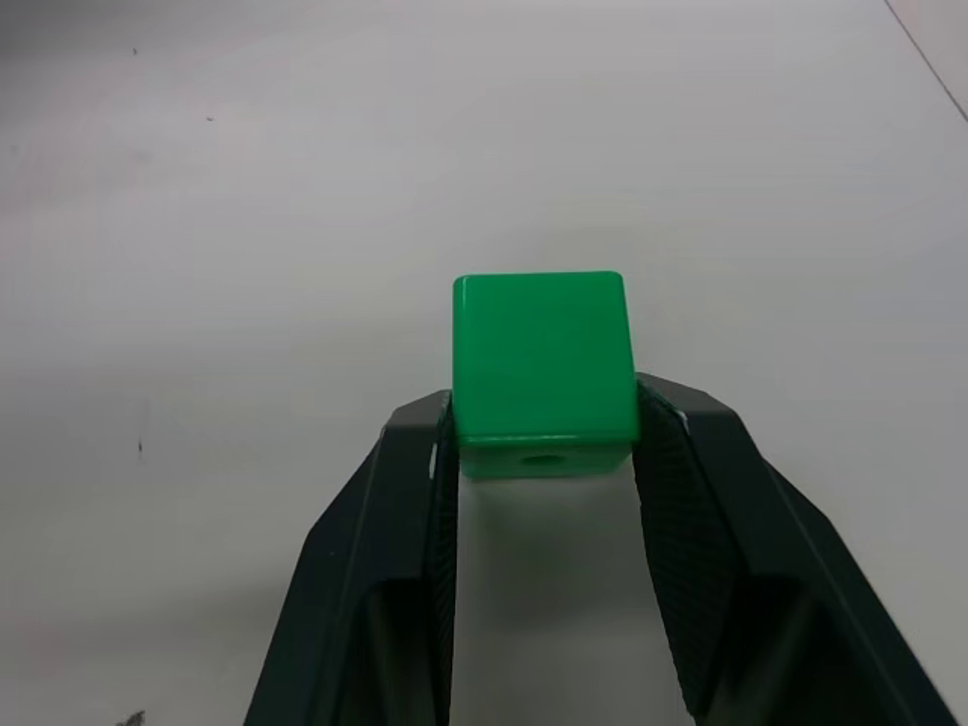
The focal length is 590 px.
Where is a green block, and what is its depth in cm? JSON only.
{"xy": [546, 407], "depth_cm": 8.5}
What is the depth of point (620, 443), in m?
0.084
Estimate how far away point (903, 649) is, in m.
0.055
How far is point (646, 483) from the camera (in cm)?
8.6
